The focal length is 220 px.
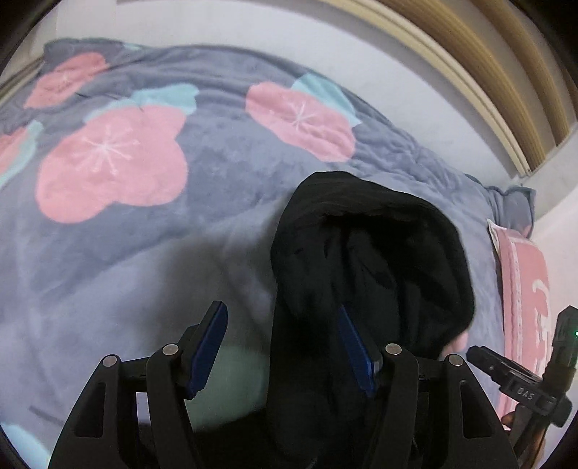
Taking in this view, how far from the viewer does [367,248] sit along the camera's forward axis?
22.3 centimetres

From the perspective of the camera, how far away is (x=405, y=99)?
0.401 meters

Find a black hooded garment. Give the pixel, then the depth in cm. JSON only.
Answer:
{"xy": [365, 252], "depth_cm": 22.0}

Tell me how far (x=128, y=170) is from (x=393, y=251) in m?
0.306

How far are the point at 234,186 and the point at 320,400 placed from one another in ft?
0.763

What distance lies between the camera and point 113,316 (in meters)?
0.144

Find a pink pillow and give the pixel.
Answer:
(527, 288)

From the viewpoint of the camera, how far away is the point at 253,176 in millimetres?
258

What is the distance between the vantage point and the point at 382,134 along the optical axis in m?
0.407

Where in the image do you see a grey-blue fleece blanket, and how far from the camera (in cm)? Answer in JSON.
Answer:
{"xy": [216, 223], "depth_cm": 22.0}

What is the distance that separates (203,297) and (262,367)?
3.17 inches

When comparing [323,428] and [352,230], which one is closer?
[323,428]

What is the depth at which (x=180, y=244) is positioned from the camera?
0.196 m

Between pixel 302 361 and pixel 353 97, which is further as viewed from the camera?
pixel 353 97

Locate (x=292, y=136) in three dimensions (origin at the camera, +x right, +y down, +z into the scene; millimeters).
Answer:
(11, -170, 314)

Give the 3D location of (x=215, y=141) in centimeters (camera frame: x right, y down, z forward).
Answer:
(-8.9, -13.5, 25.5)

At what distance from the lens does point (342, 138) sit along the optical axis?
0.360 metres

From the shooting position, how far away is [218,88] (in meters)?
0.298

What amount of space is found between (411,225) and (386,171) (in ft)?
0.767
